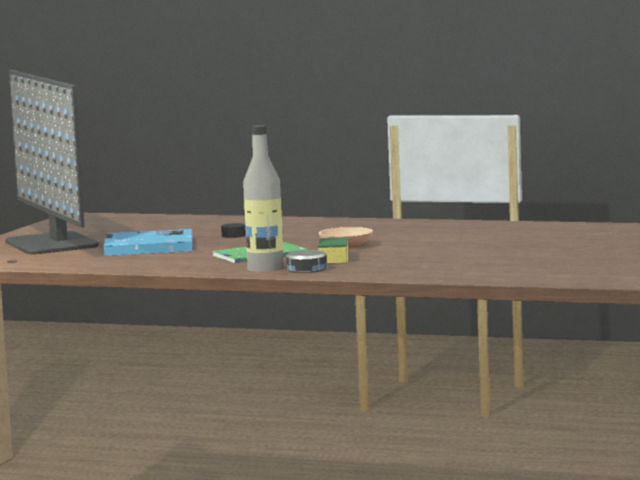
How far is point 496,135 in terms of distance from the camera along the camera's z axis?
6854 mm

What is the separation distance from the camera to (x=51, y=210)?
505.6 cm

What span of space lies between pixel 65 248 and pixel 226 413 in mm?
1880

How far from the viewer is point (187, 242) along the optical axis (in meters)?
4.922

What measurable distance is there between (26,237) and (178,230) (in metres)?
0.364

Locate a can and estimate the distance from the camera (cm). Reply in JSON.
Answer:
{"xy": [306, 261], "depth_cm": 459.8}

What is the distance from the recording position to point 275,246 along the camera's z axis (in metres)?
4.639

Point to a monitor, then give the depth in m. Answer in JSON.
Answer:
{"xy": [48, 161], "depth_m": 5.035}

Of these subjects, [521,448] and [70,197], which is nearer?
[70,197]

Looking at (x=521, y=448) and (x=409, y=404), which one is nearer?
(x=521, y=448)

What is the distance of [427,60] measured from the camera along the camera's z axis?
24.958ft

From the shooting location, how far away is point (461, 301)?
7714 millimetres

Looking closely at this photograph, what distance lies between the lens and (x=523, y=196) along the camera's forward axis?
757.2 cm

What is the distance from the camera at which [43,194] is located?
5.101m

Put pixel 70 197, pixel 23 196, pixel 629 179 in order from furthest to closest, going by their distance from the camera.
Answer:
pixel 629 179
pixel 23 196
pixel 70 197

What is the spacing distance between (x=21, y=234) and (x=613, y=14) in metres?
2.781

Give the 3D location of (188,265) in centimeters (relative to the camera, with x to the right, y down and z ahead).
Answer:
(-28.0, 5.4, 475.3)

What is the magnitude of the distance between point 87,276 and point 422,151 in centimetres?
239.8

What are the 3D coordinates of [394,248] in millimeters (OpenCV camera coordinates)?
(162, 18, 4852)
